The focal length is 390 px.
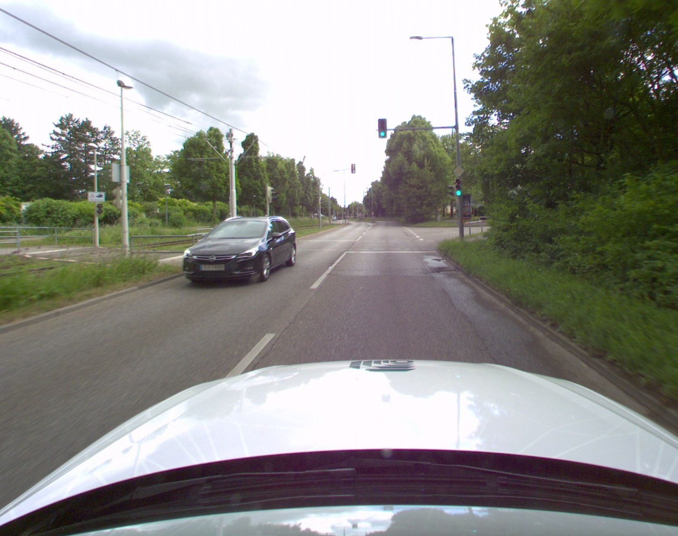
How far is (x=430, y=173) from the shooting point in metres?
52.2

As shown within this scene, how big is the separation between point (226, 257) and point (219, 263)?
0.66ft

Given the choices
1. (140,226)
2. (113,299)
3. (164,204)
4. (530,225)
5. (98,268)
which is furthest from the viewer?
(164,204)

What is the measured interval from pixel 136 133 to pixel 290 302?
74.1 meters

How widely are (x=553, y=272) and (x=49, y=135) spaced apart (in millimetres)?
93390

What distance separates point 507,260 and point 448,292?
2911mm

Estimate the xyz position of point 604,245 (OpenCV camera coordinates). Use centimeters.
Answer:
(379, -30, 524)

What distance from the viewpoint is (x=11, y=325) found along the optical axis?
232 inches

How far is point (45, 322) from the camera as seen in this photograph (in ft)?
20.5

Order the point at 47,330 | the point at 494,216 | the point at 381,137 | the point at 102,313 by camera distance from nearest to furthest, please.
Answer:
the point at 47,330, the point at 102,313, the point at 494,216, the point at 381,137

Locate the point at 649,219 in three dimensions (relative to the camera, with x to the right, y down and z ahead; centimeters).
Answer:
(431, -65, 499)

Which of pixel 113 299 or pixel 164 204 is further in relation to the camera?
pixel 164 204

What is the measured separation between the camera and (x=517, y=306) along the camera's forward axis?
5.86 metres

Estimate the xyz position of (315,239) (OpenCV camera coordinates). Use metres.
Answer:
(-1.37, -1.85, 25.02)

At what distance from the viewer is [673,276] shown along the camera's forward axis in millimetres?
4473

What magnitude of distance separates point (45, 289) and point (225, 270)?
120 inches

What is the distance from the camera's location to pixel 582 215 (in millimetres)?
5561

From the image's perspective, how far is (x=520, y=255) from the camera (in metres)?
9.83

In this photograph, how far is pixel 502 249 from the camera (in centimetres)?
1063

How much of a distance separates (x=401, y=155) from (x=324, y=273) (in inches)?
1835

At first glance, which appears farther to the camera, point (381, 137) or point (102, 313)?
point (381, 137)

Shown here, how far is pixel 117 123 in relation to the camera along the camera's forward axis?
11012 millimetres

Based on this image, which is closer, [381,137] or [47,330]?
[47,330]
